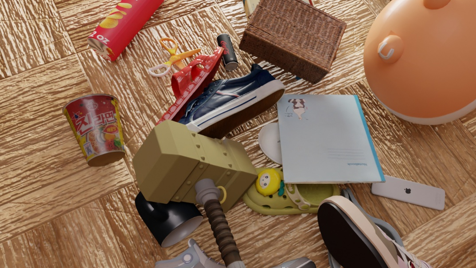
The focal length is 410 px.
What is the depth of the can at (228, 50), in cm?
89.4
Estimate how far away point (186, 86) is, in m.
0.78
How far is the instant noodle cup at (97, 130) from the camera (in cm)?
76.0
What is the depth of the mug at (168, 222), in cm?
69.1
